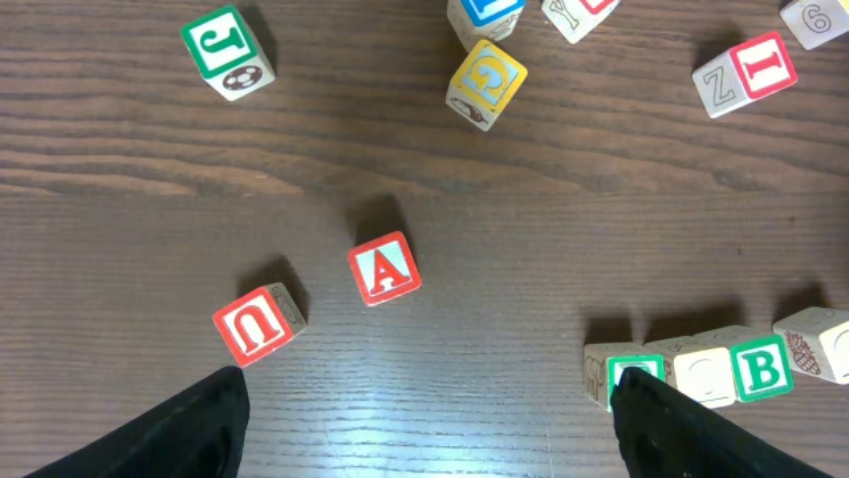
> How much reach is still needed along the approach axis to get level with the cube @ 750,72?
17.0 cm.
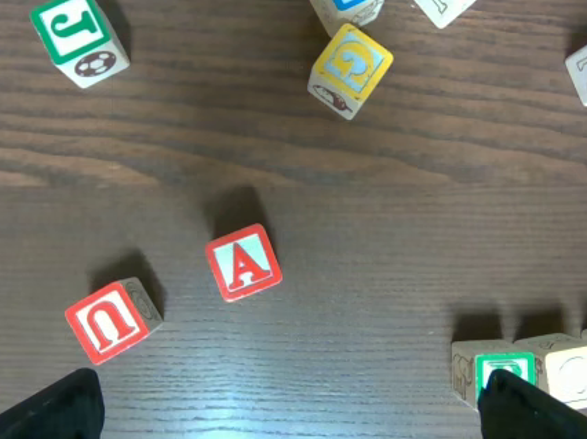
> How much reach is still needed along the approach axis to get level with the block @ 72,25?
16.3 cm.
